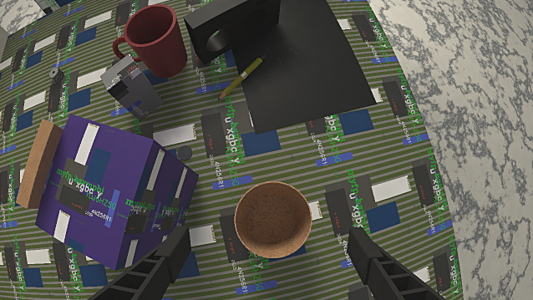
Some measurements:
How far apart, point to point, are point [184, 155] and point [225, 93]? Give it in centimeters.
approximately 11.9cm
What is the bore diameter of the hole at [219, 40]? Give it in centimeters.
approximately 5.1cm
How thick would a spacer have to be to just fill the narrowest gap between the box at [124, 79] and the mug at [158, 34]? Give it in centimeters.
approximately 1.9cm
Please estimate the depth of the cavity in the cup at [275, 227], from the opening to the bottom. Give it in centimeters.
approximately 8.3cm
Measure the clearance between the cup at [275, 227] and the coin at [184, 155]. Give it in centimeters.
approximately 11.6cm
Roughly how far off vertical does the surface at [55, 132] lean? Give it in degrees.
approximately 11°
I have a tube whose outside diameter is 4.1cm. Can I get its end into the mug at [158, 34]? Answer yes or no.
yes
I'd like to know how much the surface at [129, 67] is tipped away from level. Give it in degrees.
approximately 1°
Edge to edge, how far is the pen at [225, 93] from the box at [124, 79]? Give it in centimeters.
approximately 9.4cm
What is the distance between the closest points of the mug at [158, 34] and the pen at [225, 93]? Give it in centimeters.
approximately 9.0cm
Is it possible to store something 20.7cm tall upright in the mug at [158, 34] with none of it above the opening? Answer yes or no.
no
